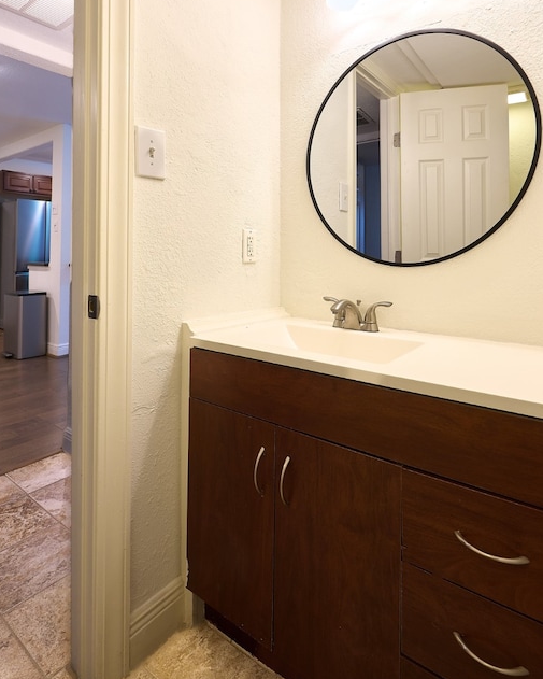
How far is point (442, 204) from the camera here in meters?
1.24

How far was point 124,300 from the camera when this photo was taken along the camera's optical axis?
43.1 inches

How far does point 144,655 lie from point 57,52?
10.5 feet

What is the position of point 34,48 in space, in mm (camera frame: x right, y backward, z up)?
(-1430, -2592, 1763)

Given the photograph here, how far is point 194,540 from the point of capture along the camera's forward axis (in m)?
1.27

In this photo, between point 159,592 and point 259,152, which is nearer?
point 159,592

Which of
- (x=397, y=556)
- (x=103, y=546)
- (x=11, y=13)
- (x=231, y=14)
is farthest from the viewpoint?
(x=11, y=13)

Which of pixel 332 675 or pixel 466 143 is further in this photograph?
pixel 466 143

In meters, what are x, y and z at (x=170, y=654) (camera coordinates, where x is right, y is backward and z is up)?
(-0.28, -1.24, -0.88)

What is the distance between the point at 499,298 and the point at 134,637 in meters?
1.36

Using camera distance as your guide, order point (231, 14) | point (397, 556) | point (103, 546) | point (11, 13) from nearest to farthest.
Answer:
point (397, 556)
point (103, 546)
point (231, 14)
point (11, 13)

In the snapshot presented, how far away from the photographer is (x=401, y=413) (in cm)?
81

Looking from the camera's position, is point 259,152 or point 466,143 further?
point 259,152

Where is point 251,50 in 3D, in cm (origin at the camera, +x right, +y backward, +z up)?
(-7, -144, 99)

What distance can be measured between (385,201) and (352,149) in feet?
0.73

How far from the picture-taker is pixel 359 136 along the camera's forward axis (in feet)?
4.54

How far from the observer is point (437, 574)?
78 centimetres

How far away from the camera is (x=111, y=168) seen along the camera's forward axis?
1.04 meters

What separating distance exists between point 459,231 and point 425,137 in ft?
1.05

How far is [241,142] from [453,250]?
30.5 inches

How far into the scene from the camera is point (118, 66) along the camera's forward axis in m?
1.03

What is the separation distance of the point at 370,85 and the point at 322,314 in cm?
77

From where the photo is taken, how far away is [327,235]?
1494mm
